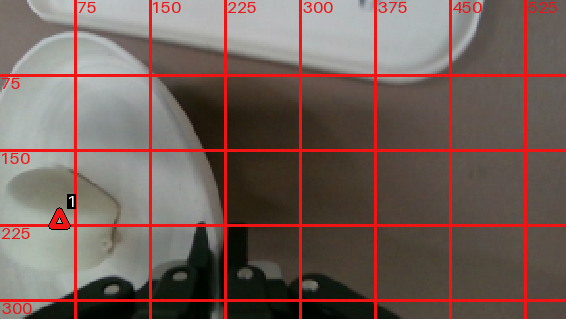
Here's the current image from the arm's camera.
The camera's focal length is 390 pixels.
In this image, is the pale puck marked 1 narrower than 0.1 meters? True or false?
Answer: True.
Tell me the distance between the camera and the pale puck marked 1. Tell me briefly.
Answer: I'd estimate 0.192 meters.
